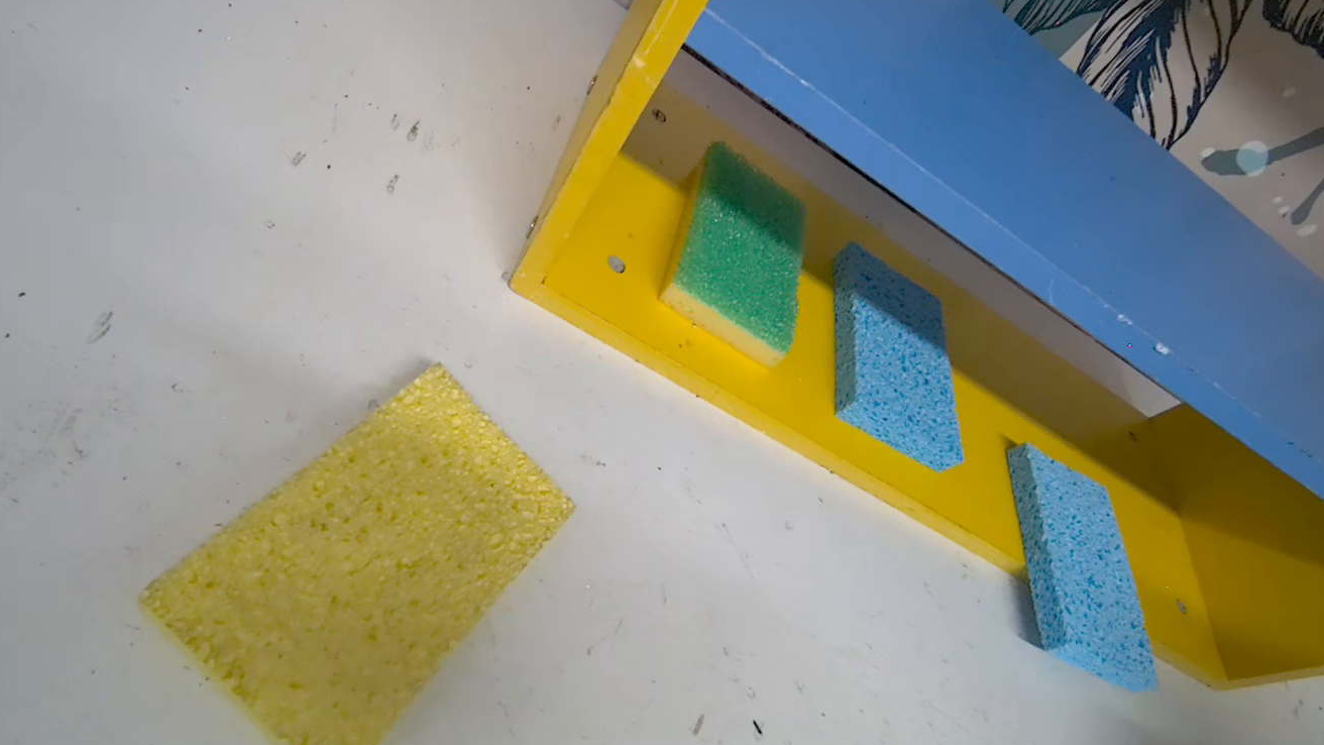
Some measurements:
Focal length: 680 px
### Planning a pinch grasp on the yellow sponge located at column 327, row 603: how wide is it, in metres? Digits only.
0.072

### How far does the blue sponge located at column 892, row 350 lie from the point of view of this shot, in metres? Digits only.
0.387

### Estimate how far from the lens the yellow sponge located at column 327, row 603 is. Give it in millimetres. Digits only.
208

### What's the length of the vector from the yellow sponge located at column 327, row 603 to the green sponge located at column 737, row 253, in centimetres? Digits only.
25.1

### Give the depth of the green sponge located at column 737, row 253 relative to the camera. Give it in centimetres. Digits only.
35.2

